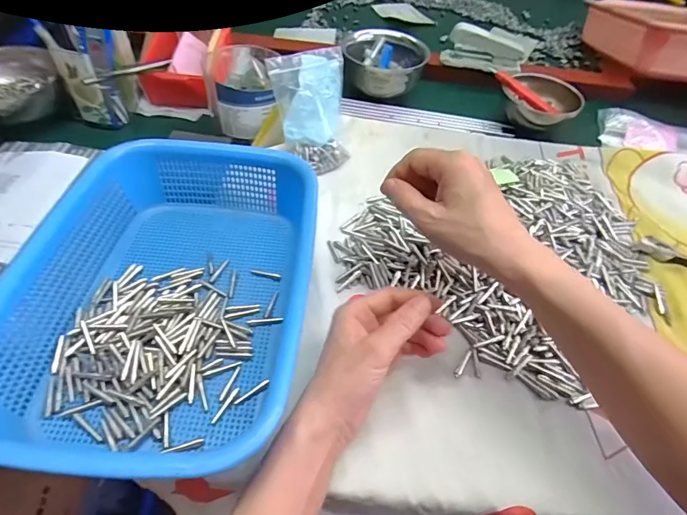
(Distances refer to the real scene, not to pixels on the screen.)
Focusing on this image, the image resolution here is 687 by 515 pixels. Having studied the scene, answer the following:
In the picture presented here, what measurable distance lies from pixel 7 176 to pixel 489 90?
62.6cm

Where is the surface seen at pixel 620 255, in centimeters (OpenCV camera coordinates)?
(29.2, -0.2, 43.1)

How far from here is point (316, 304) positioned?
1.215 feet

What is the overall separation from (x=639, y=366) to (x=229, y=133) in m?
0.44

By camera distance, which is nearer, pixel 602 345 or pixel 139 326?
pixel 602 345

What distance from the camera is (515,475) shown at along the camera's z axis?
29.1 cm

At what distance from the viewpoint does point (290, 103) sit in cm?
44.4

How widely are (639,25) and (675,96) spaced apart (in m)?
0.13

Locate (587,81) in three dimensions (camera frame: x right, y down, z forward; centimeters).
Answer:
(40.2, -28.8, 67.3)

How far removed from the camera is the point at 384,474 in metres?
0.28

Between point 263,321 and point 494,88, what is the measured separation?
19.96 inches

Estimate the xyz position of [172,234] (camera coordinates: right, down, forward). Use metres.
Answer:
(-0.170, -0.023, 0.407)

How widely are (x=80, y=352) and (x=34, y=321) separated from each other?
0.132 ft

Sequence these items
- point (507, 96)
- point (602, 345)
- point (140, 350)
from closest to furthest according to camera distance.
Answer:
point (602, 345), point (140, 350), point (507, 96)

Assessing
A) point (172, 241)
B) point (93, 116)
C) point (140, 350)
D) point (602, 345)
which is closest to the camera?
point (602, 345)

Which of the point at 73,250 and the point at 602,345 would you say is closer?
the point at 602,345

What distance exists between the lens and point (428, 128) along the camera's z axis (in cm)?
54.0

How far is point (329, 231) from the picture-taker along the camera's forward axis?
1.405 ft

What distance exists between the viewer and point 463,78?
25.17 inches

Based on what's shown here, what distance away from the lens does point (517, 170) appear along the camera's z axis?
1.594 ft

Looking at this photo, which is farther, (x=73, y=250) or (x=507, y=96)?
(x=507, y=96)

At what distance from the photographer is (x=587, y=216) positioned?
446mm

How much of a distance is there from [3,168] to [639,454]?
597 mm
